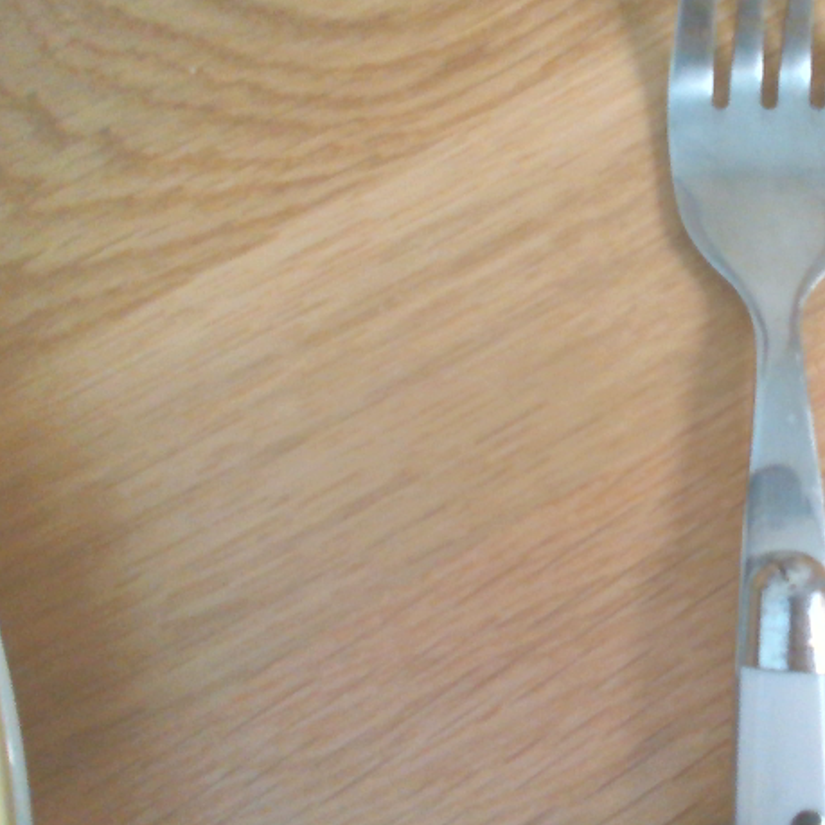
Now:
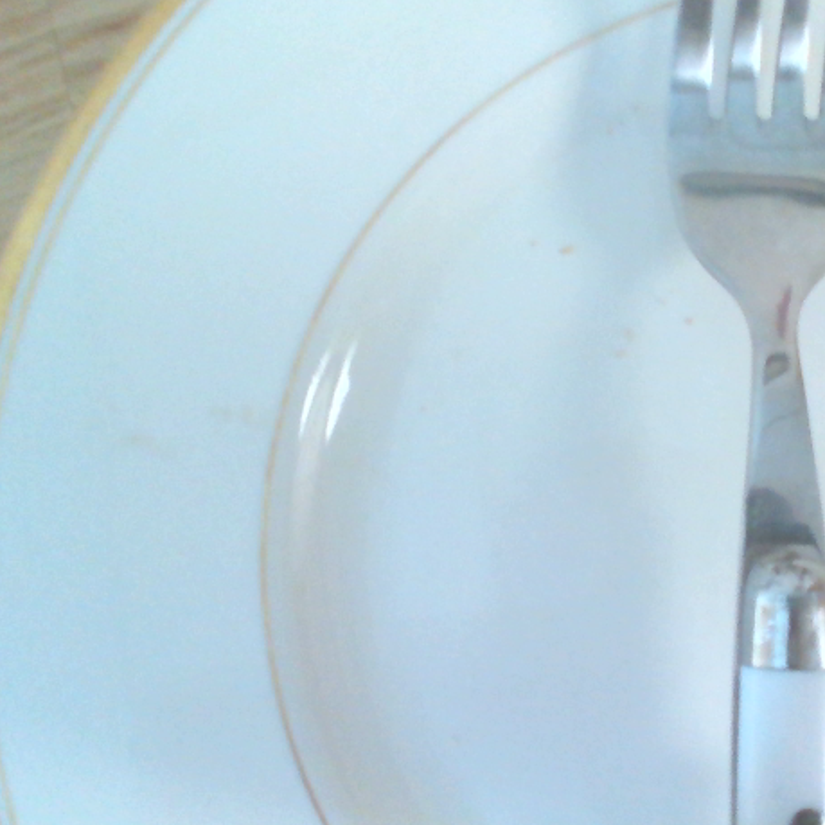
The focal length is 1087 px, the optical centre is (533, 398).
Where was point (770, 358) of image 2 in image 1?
moved
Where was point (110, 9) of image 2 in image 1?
out of view
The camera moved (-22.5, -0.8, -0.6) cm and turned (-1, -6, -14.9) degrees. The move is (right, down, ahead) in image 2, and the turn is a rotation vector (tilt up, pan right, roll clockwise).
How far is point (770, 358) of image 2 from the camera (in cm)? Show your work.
In image 1: it moved, so can't triangulate
Depth ≈ 14.9 cm
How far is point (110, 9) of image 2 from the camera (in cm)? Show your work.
In image 1: out of view, so can't triangulate
Depth ≈ 18.3 cm
